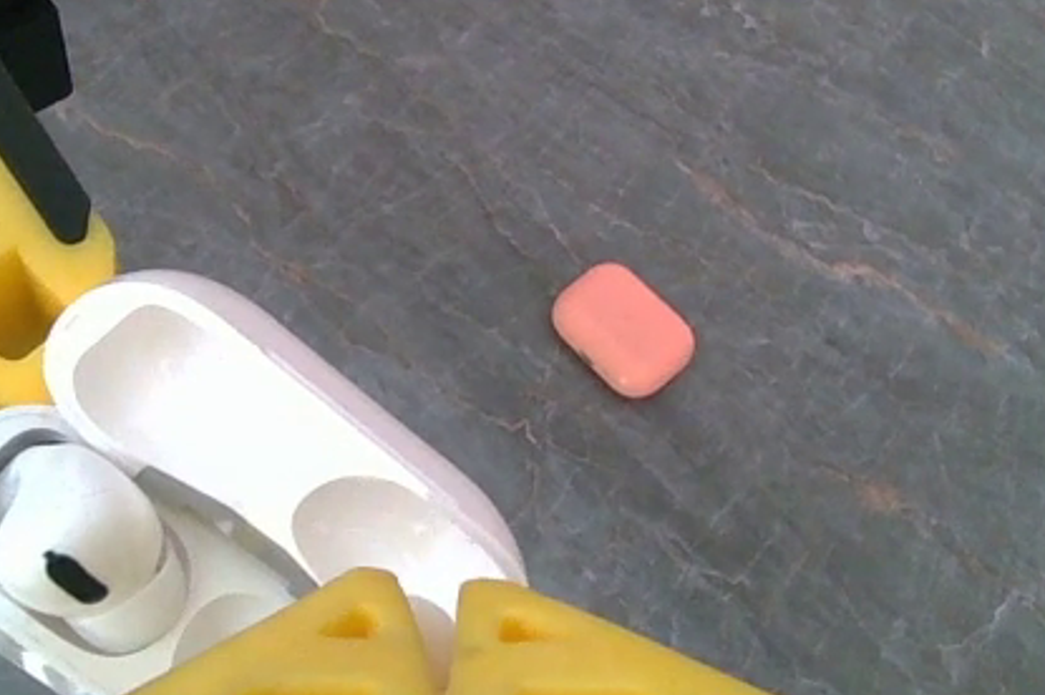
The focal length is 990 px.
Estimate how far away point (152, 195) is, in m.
0.467
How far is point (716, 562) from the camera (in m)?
0.394
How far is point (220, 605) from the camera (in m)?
0.106
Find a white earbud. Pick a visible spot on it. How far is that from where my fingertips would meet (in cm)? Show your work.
Where the fingertips would meet: pixel (452, 626), depth ≈ 9.3 cm
White earbud: pixel (71, 540), depth ≈ 9.3 cm
Ahead = object depth − fingertip depth = 9.3 − 9.3 = 0.0 cm
Right of the fingertips ≈ -3.6 cm
Down from the fingertips ≈ -0.8 cm
Straight-line distance = √(ahead² + right² + down²) = √(0.0² + (-3.6)² + (-0.8)²) = 3.7 cm
